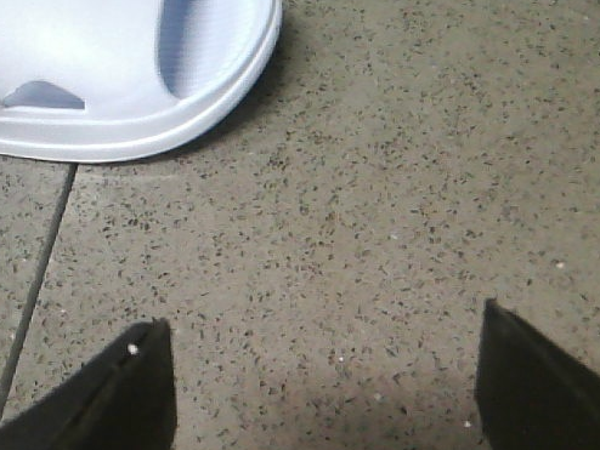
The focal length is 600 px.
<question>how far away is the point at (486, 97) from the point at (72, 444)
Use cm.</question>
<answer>24.1 cm</answer>
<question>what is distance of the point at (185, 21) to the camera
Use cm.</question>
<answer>26.4 cm</answer>
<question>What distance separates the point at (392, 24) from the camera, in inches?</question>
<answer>11.6 in</answer>
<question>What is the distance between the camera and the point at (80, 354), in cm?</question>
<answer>21.8 cm</answer>
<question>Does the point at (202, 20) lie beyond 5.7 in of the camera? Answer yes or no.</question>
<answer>Yes</answer>
